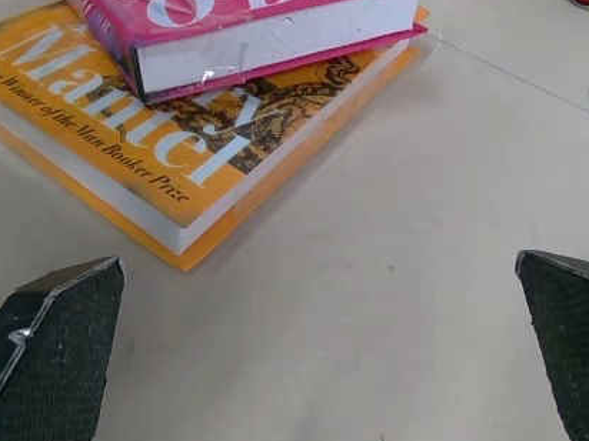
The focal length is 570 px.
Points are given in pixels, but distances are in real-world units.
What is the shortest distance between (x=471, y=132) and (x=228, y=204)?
0.562 feet

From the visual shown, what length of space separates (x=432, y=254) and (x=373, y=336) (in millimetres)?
57

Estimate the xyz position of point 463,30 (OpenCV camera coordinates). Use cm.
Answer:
(12.2, -13.7, 40.9)

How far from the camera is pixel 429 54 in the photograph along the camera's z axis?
1.245ft

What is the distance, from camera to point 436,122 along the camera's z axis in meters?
0.336

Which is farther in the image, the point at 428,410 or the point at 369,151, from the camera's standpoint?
the point at 369,151

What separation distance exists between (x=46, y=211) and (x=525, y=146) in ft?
0.872

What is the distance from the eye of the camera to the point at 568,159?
1.112 feet

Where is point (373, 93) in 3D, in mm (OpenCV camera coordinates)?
(46, -75, 334)

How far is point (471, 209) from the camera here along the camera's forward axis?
0.970 ft

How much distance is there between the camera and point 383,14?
10.96 inches

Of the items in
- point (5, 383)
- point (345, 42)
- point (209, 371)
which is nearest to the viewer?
point (5, 383)

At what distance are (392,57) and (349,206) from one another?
107 millimetres

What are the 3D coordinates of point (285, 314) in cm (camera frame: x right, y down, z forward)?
(-0.4, 3.9, 23.4)

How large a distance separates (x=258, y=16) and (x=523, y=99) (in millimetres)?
209

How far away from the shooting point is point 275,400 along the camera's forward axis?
0.210 m

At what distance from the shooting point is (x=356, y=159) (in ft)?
0.987

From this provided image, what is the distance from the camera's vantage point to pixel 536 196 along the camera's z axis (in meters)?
0.312

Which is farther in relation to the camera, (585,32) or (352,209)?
(585,32)

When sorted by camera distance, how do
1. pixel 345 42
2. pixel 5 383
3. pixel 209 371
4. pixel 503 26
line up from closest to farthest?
pixel 5 383 < pixel 209 371 < pixel 345 42 < pixel 503 26

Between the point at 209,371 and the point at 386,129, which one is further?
the point at 386,129

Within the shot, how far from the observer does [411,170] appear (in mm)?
305
